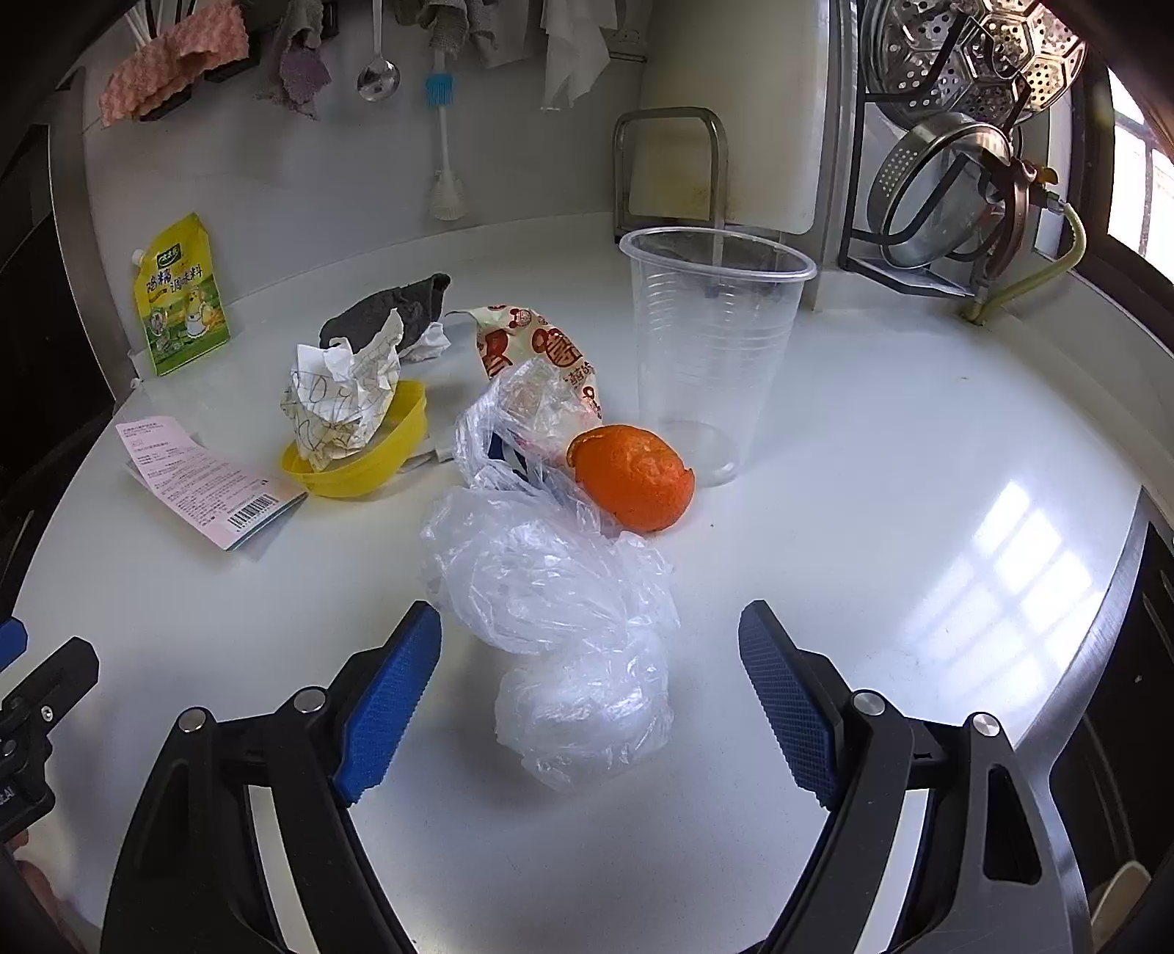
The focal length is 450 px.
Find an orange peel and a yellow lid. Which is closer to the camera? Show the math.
Orange peel: pixel (635, 478), depth ≈ 14.6 cm
Yellow lid: pixel (360, 463), depth ≈ 16.9 cm
Comparison: 14.6 < 16.9
Closer to the camera: orange peel
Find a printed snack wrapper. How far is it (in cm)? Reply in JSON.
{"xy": [529, 346], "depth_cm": 20.4}
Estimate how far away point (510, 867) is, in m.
0.089
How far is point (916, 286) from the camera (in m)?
0.276
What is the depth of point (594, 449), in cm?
14.8
